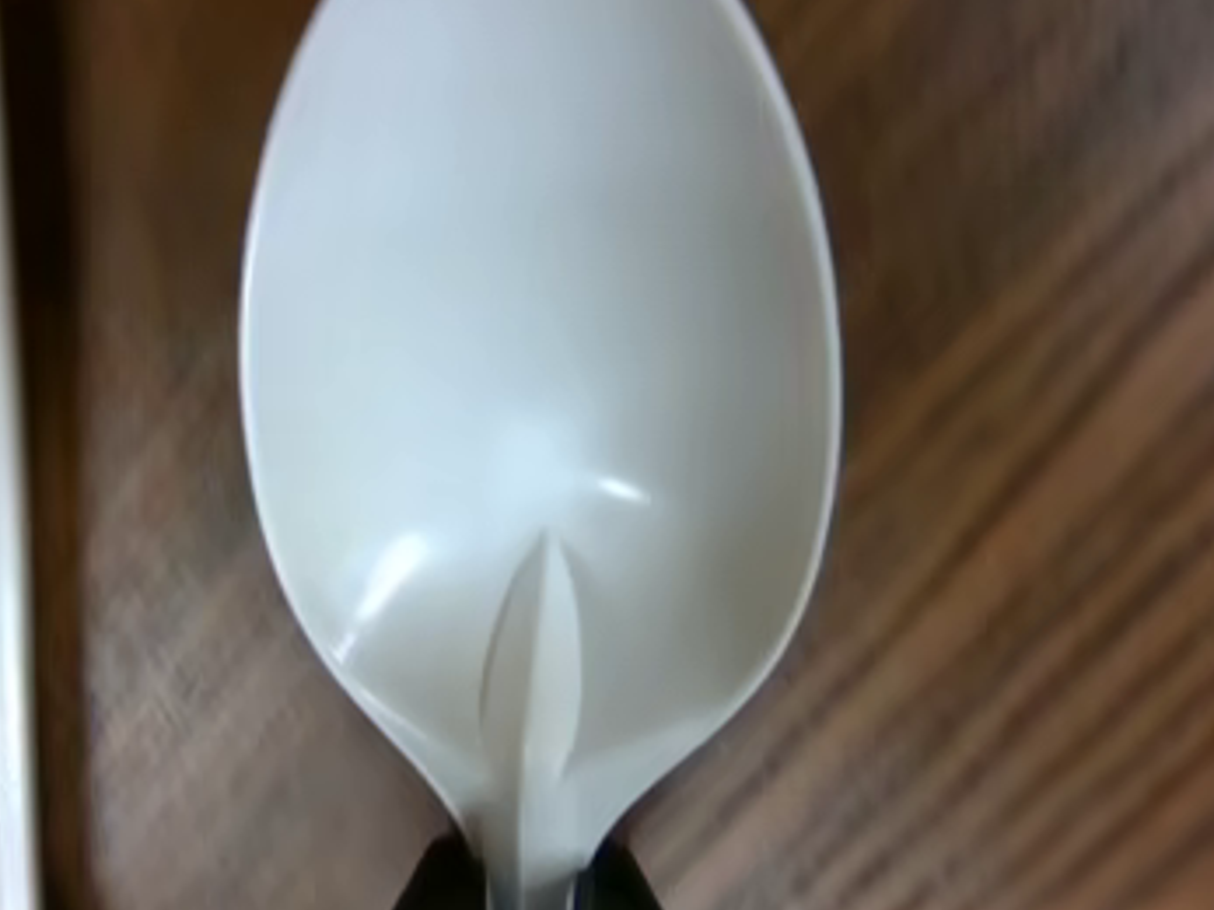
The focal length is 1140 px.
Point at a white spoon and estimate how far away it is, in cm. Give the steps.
Pixel: (540, 341)
Edges: (253, 479), (834, 479)
Apparent span = 834 − 253 = 581 px
Physical span ≈ 4.2 cm
Distance = focal length × physical span / apparent span = 1140 × 4.2 / 581 = 8.2 cm
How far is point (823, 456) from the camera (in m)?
0.08
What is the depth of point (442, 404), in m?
0.08
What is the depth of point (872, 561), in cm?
8.3
